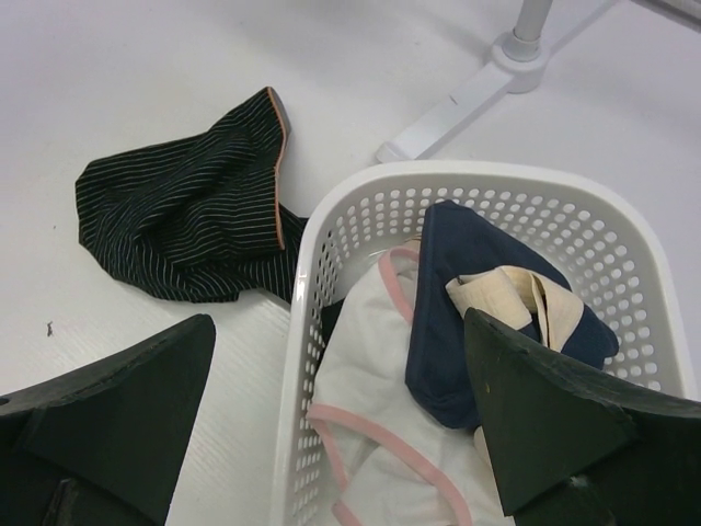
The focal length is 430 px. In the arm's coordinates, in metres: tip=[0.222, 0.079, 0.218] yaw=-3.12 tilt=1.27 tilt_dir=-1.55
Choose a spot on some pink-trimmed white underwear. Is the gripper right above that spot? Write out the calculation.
Pink-trimmed white underwear: at (372, 373)
Where the gripper would land: (343, 371)
Error right in the picture ~ 0.016 m
Error up in the picture ~ -0.001 m
Picture right, in the arm's axes = (cos(yaw), sin(yaw)) = (cos(-3.12), sin(-3.12)) = (-1.000, -0.022)
Picture up, in the arm's axes = (-sin(yaw), cos(yaw)) = (0.022, -1.000)
Move = error right * picture right + error up * picture up = 0.016 * (-1.000, -0.022) + (-0.001) * (0.022, -1.000) = (-0.016, 0.001) m
Target = tip + move = (0.222, 0.079) + (-0.016, 0.001) = (0.206, 0.080) m
Length of the move = sqrt((-0.016)**2 + 0.001**2) = 0.016 m
Lined up (within 0.02 m)? 0.016 < 0.02, so yes
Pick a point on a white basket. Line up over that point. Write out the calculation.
White basket: at (318, 252)
Where the gripper would land: (343, 371)
Error right in the picture ~ -0.017 m
Error up in the picture ~ 0.082 m
Picture right, in the arm's axes = (cos(yaw), sin(yaw)) = (cos(-3.12), sin(-3.12)) = (-1.000, -0.022)
Picture up, in the arm's axes = (-sin(yaw), cos(yaw)) = (0.022, -1.000)
Move = error right * picture right + error up * picture up = -0.017 * (-1.000, -0.022) + 0.082 * (0.022, -1.000) = (0.019, -0.082) m
Target = tip + move = (0.222, 0.079) + (0.019, -0.082) = (0.241, -0.003) m
Length of the move = sqrt(0.019**2 + (-0.082)**2) = 0.084 m
Lined up already (within 0.02 m)? 0.084 >= 0.02, so no
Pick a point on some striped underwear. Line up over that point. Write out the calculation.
Striped underwear: at (186, 219)
Where the gripper would land: (343, 371)
Error right in the picture ~ -0.121 m
Error up in the picture ~ 0.123 m
Picture right, in the arm's axes = (cos(yaw), sin(yaw)) = (cos(-3.12), sin(-3.12)) = (-1.000, -0.022)
Picture up, in the arm's axes = (-sin(yaw), cos(yaw)) = (0.022, -1.000)
Move = error right * picture right + error up * picture up = -0.121 * (-1.000, -0.022) + 0.123 * (0.022, -1.000) = (0.124, -0.120) m
Target = tip + move = (0.222, 0.079) + (0.124, -0.120) = (0.346, -0.041) m
Length of the move = sqrt(0.124**2 + (-0.120)**2) = 0.173 m
Lined up already (within 0.02 m)? 0.173 >= 0.02, so no
